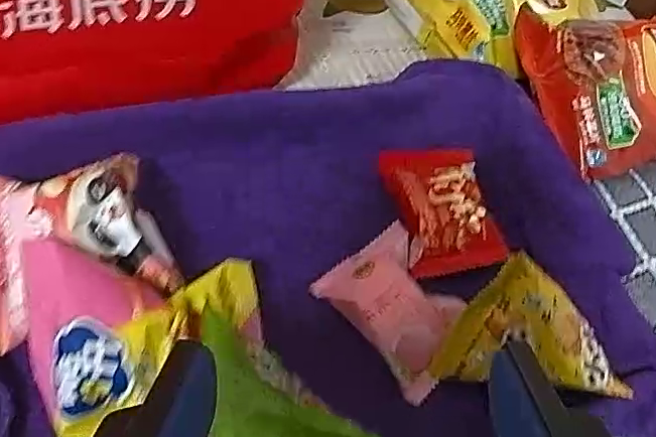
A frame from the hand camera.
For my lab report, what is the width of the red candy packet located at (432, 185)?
About 45 millimeters.
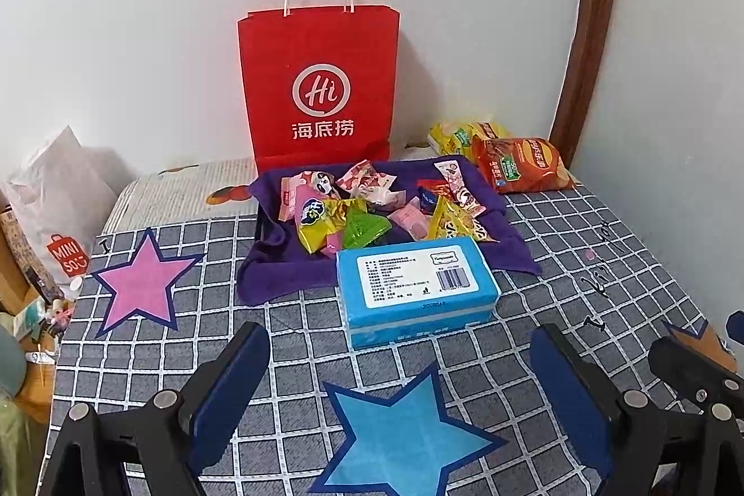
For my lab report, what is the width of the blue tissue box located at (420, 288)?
About 99 millimeters.
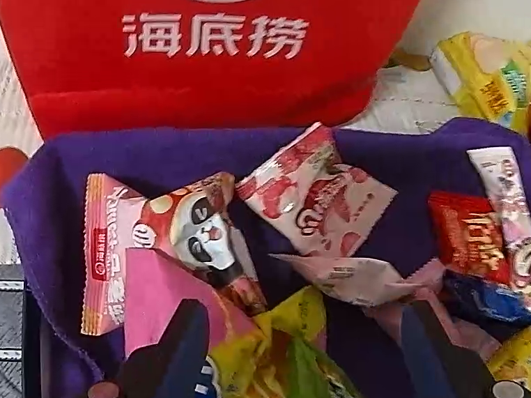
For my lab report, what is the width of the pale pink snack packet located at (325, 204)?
About 72 millimeters.
